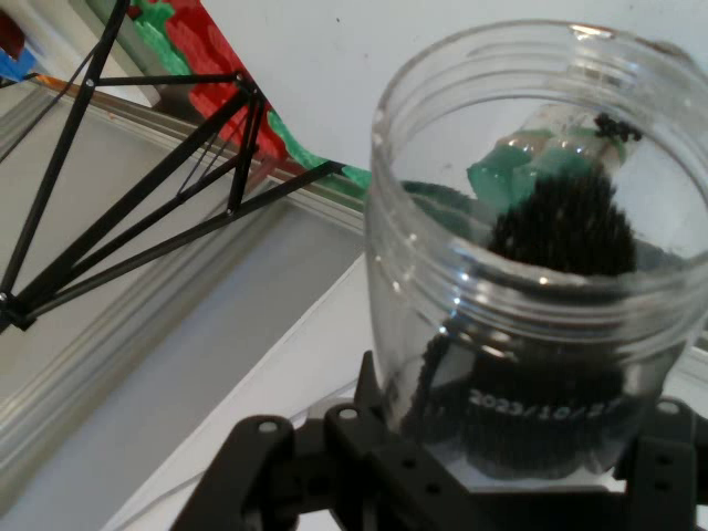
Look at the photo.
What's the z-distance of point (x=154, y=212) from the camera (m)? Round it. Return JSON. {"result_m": 1.0}
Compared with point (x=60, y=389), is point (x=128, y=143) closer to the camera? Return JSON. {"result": false}
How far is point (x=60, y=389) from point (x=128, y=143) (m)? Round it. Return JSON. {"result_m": 0.8}
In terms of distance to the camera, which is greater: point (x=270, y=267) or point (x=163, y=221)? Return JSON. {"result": "point (x=163, y=221)"}
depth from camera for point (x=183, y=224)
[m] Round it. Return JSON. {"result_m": 1.3}
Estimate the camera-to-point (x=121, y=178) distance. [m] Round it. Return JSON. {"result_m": 1.6}
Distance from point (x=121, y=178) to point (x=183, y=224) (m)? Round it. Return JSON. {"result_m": 0.4}
